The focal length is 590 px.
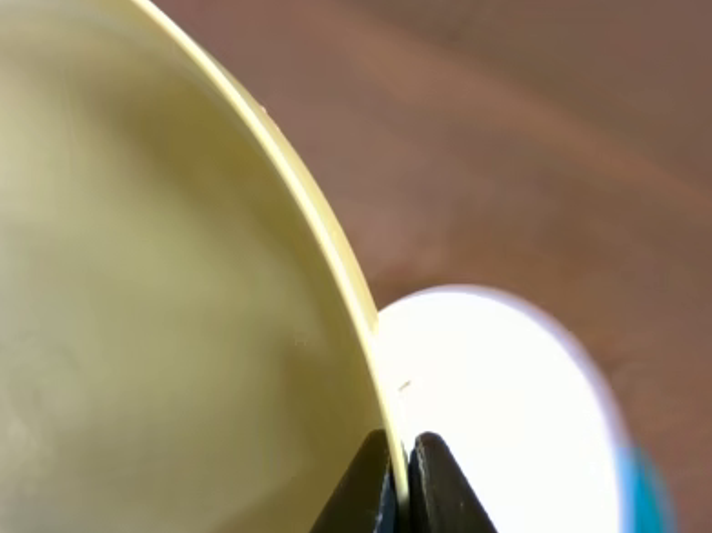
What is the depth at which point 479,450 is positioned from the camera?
31.4cm

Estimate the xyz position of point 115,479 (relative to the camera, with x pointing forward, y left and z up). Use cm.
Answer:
(13.1, 5.1, -4.5)

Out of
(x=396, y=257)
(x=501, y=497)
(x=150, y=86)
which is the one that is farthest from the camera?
(x=396, y=257)

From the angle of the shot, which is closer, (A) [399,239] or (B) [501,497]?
(B) [501,497]

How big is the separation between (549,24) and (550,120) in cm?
8.0

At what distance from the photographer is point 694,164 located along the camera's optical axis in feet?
1.867

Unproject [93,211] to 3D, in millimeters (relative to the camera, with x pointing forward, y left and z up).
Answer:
(121, 51, 11)

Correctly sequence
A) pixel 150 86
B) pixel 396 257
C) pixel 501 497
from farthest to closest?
pixel 396 257 → pixel 501 497 → pixel 150 86

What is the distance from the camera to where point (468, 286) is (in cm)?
37.7

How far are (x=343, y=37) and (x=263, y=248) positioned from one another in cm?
37.2

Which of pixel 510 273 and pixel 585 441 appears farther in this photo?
pixel 510 273

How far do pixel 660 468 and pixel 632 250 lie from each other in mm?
175

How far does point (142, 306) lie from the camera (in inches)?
4.79

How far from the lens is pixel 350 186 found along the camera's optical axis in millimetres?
376

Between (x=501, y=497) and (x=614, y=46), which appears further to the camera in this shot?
(x=614, y=46)

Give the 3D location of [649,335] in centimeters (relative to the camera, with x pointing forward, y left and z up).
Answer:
(42.4, -21.8, -5.1)

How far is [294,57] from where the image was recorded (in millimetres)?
409

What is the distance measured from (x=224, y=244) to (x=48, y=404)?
60 mm

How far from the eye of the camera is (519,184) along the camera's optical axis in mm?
444

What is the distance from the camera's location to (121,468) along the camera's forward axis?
130mm

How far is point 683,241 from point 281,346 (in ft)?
1.617

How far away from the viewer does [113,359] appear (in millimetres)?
127

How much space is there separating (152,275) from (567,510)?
10.92 inches
